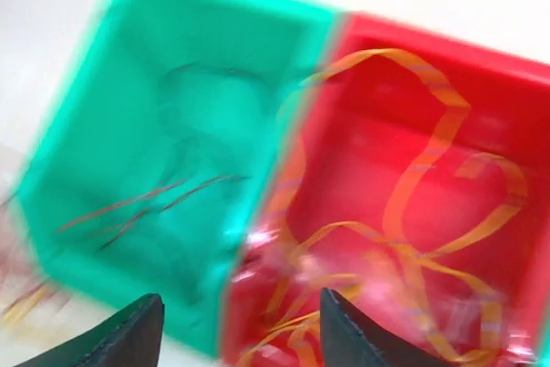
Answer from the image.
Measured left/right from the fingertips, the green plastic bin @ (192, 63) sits 3 cm to the left.
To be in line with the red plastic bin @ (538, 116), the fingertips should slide 13 cm to the right.
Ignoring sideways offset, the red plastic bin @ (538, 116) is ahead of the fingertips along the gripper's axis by 9 cm.
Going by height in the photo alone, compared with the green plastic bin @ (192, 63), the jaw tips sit lower.
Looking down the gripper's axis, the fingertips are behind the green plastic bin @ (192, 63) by 19 cm.
